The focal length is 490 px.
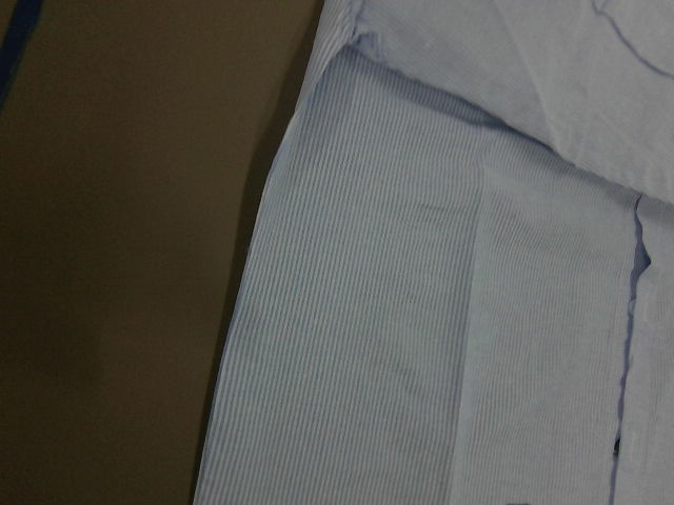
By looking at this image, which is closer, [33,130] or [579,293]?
[33,130]

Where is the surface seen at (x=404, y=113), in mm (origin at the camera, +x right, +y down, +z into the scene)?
(37, -79, 270)

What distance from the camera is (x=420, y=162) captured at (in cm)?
27.2

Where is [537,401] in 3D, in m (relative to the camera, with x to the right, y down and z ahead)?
(0.121, 0.088, 0.296)

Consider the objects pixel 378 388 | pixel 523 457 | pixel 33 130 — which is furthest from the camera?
pixel 523 457

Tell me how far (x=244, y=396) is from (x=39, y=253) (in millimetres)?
108

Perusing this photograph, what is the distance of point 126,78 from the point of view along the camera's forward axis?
0.695 ft

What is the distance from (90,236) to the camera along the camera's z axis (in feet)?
0.67

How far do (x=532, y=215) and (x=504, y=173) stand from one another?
3.2 centimetres

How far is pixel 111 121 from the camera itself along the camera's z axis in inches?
8.21

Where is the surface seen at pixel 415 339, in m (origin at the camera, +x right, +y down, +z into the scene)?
(0.042, 0.045, 0.264)

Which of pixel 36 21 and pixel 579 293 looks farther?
pixel 579 293

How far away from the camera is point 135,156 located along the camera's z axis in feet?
0.69

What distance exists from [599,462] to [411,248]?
19.4 centimetres

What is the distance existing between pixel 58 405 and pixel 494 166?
25.3 centimetres

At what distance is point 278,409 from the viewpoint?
0.24 m

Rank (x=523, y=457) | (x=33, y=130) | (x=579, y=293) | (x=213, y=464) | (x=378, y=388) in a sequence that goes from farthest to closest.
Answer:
(x=579, y=293) → (x=523, y=457) → (x=378, y=388) → (x=213, y=464) → (x=33, y=130)

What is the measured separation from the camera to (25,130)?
19.8 cm

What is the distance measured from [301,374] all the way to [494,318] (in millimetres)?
120

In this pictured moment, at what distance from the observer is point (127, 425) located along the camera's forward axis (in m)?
0.21

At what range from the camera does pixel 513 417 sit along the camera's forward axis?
0.29m

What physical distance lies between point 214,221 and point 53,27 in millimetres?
103

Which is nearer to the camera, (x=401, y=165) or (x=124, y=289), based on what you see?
(x=124, y=289)
